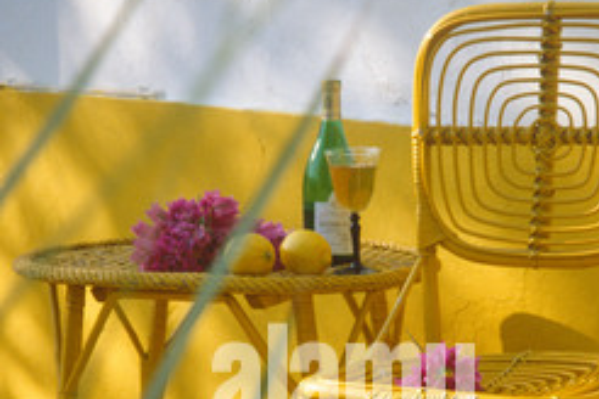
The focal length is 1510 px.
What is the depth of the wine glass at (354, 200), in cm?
255.1
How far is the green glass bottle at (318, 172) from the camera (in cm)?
268.4
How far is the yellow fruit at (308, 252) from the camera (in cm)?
251.8
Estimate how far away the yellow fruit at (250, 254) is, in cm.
250.2
